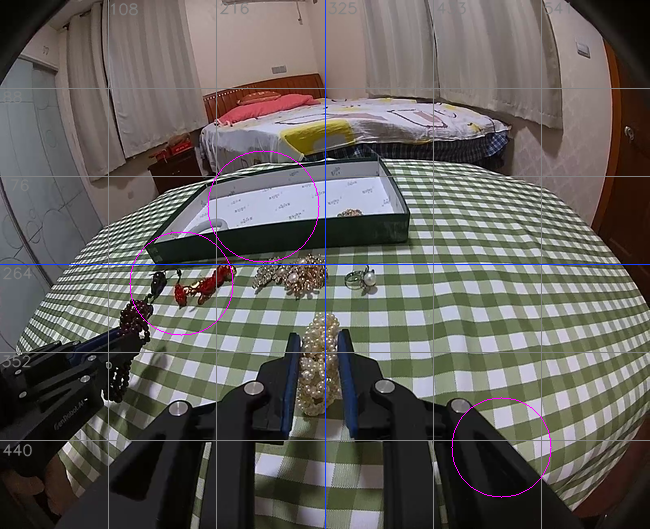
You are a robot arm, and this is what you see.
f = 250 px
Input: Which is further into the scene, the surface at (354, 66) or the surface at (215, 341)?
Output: The surface at (354, 66), it's more distant.
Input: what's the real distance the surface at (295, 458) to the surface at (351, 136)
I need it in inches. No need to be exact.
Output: Around 29 in.
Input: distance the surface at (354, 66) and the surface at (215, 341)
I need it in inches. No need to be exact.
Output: Roughly 105 in in a straight line.
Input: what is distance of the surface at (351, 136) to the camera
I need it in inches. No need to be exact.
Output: I'd say 25 in.
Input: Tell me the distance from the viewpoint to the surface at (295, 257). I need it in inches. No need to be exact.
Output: 10 in from the camera.
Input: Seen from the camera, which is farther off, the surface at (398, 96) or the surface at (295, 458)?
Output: The surface at (398, 96), by depth.
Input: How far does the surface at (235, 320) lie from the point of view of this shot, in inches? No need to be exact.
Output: 8 in or so.
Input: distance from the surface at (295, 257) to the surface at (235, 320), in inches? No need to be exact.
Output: Roughly 4 in.
